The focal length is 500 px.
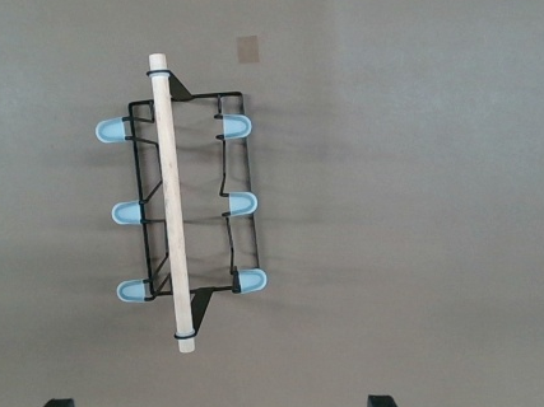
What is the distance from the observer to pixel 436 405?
2.010 feet

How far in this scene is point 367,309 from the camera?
599 millimetres

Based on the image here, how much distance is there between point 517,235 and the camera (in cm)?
59.8

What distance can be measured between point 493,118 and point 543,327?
10.36 inches

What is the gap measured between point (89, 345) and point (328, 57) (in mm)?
445

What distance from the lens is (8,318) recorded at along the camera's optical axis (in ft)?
1.910

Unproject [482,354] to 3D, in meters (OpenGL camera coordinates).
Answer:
(0.259, -0.186, -0.609)

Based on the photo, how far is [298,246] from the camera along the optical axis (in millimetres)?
589

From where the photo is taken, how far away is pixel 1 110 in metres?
0.560

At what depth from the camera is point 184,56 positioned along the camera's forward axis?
22.18 inches

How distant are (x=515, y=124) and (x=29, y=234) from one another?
1.922 ft

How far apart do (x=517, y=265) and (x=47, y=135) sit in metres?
0.579

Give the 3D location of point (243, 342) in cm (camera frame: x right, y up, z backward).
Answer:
(-3.4, -17.0, -59.6)

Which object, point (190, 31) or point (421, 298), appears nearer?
point (190, 31)

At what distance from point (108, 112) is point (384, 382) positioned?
46.4 centimetres

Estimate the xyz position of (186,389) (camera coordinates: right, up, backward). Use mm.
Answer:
(-106, -231, -599)

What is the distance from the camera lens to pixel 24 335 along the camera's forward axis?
23.04 inches

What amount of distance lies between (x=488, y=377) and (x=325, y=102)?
0.394m

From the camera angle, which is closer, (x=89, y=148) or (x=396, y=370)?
(x=89, y=148)

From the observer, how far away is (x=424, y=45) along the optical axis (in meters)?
0.573
